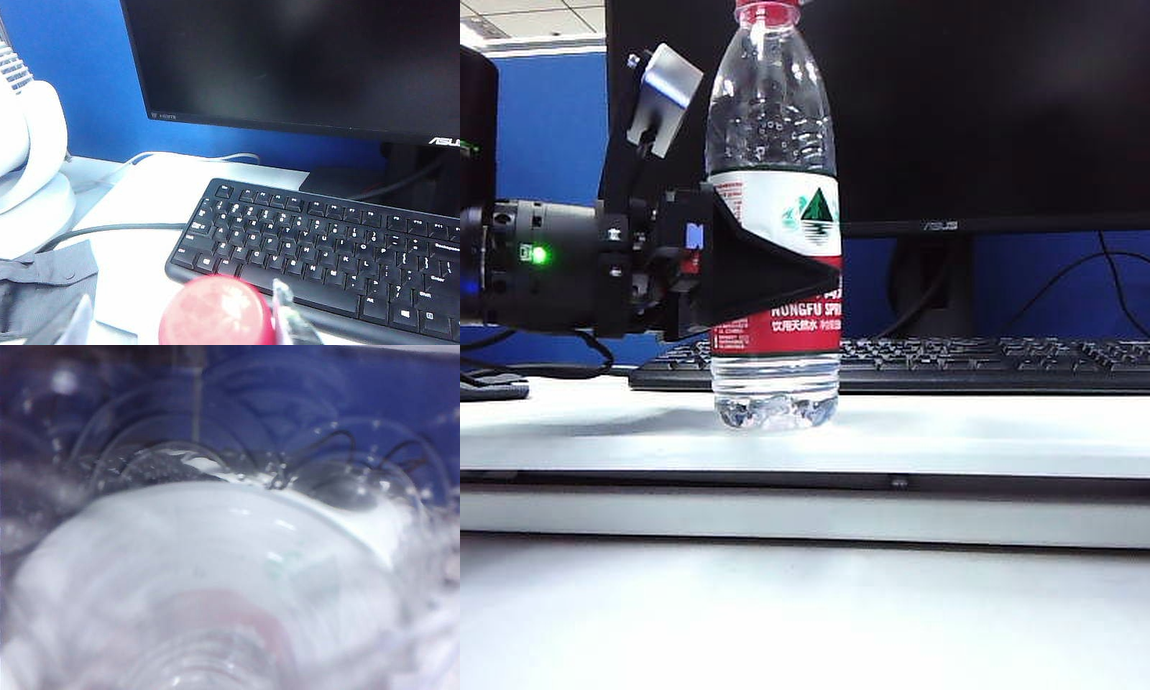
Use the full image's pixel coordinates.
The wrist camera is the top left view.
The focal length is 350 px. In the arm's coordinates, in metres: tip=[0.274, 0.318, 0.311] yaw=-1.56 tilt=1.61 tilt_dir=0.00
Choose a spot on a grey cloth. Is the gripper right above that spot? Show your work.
Grey cloth: pixel (21, 282)
Where the gripper would land: (180, 294)
Error right in the picture ≈ -0.218 m
Error up in the picture ≈ 0.187 m
Picture right, in the arm's axes = (cos(yaw), sin(yaw)) = (cos(-1.56), sin(-1.56)) = (0.011, -1.000)
Picture up, in the arm's axes = (-sin(yaw), cos(yaw)) = (1.000, 0.011)
Move = error right × picture right + error up × picture up = -0.218 × (0.011, -1.000) + 0.187 × (1.000, 0.011) = (0.185, 0.220) m
New position = tip + move = (0.274, 0.318) + (0.185, 0.220) = (0.459, 0.538) m
Distance to move = √(0.185² + 0.220²) = 0.287 m
Lined up (within 0.02 m)? 0.287 ≥ 0.02, so no
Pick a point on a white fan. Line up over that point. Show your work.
White fan: pixel (7, 141)
Where the gripper would land: (180, 294)
Error right in the picture ≈ -0.261 m
Error up in the picture ≈ 0.317 m
Picture right, in the arm's axes = (cos(yaw), sin(yaw)) = (cos(-1.56), sin(-1.56)) = (0.011, -1.000)
Picture up, in the arm's axes = (-sin(yaw), cos(yaw)) = (1.000, 0.011)
Move = error right × picture right + error up × picture up = -0.261 × (0.011, -1.000) + 0.317 × (1.000, 0.011) = (0.314, 0.264) m
New position = tip + move = (0.274, 0.318) + (0.314, 0.264) = (0.588, 0.582) m
Distance to move = √(0.314² + 0.264²) = 0.410 m
Lined up before moving (within 0.02 m)? 0.410 ≥ 0.02, so no
